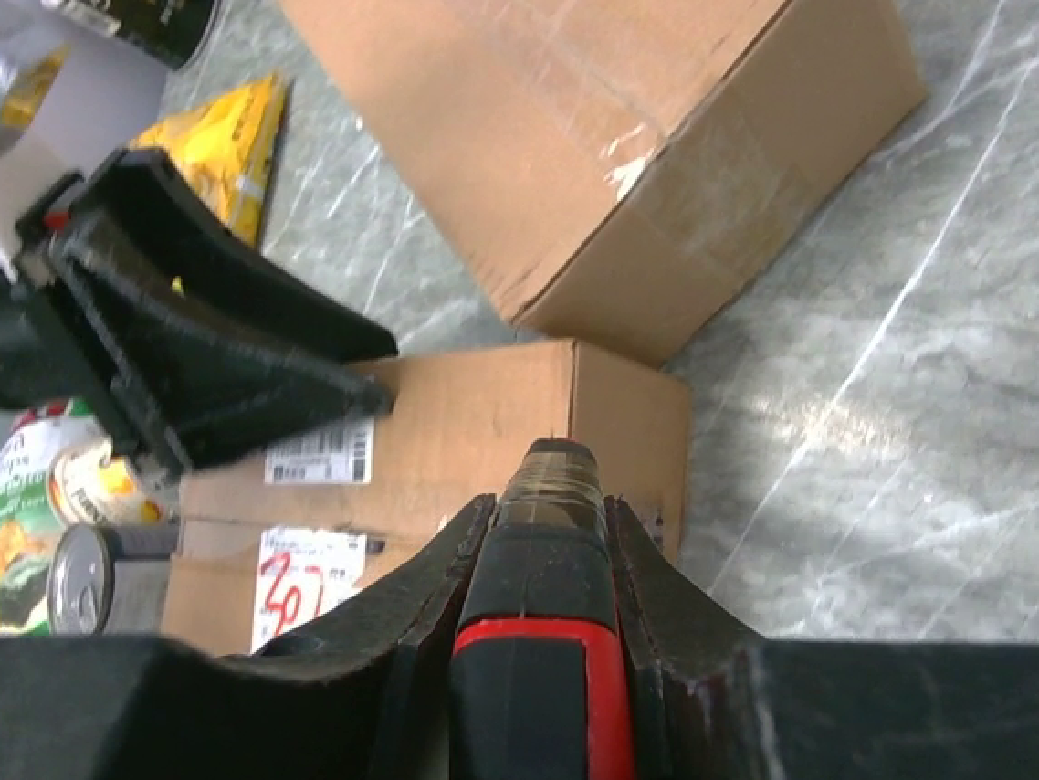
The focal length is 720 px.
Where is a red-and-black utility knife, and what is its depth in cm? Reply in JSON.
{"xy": [543, 737], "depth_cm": 7.1}
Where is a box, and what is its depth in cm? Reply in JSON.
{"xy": [616, 152], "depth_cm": 23.1}
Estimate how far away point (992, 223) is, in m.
0.261
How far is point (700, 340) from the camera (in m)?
0.322
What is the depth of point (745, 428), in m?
0.305
